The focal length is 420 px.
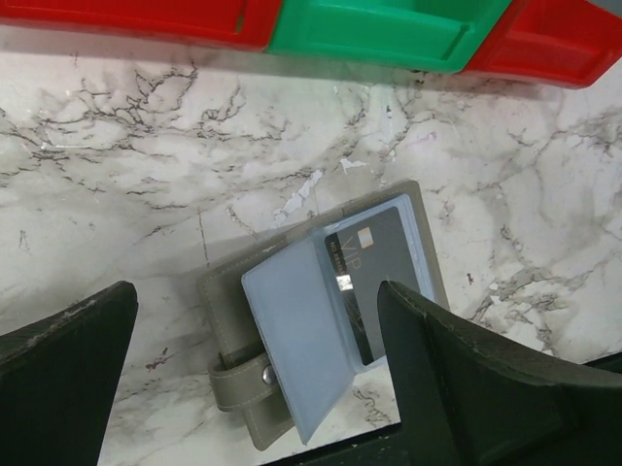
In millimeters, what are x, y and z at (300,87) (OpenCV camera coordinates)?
(-6, -82, 238)

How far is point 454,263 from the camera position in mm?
303

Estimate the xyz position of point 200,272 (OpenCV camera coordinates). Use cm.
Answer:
(-5.9, 2.1, 21.9)

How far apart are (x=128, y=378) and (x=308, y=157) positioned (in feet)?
0.502

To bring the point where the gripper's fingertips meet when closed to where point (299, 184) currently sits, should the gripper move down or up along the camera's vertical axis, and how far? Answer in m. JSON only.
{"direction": "up", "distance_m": 0.048}

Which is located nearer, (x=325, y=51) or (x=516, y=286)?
(x=325, y=51)

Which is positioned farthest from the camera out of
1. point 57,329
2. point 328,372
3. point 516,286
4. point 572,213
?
point 572,213

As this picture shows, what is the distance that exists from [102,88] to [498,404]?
200 millimetres

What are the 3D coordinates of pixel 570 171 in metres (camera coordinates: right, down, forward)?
(0.208, -0.050, 0.354)

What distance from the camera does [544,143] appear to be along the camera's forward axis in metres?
0.338

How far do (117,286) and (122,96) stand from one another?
0.357 ft

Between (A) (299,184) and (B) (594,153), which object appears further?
(B) (594,153)

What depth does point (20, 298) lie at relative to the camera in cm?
18.1

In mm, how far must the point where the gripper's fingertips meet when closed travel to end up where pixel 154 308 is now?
89

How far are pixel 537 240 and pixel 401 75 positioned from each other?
6.91 inches

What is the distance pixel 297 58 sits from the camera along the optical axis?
0.775ft

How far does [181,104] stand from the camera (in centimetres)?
20.8

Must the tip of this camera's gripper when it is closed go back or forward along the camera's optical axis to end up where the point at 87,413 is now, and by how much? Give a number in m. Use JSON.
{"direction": "back", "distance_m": 0.043}

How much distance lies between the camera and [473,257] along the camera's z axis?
31.2 cm

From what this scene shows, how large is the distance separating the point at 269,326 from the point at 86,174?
0.113 metres

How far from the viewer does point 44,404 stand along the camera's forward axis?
84 mm

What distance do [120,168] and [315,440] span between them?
0.648 ft

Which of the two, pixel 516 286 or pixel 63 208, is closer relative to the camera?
pixel 63 208

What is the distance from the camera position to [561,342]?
367 millimetres

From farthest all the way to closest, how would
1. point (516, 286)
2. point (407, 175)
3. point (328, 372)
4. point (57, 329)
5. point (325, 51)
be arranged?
point (516, 286)
point (407, 175)
point (328, 372)
point (325, 51)
point (57, 329)

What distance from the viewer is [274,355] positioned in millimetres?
201

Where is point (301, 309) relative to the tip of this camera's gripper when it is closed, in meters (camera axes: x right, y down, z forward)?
(0.014, 0.019, 0.073)
